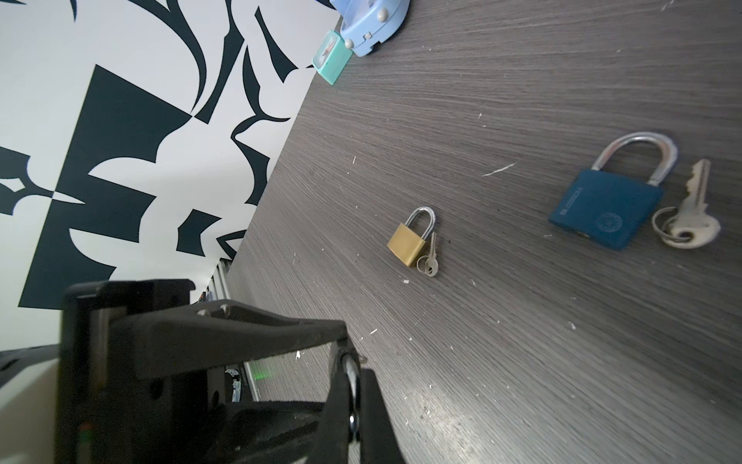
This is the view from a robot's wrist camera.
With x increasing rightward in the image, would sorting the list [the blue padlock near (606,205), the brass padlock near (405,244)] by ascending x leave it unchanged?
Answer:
No.
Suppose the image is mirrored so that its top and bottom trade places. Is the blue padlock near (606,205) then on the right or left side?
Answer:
Right.
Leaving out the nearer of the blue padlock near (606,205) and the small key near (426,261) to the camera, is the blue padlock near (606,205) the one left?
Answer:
No.
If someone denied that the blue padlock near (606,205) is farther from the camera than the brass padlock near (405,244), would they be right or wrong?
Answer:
Right.
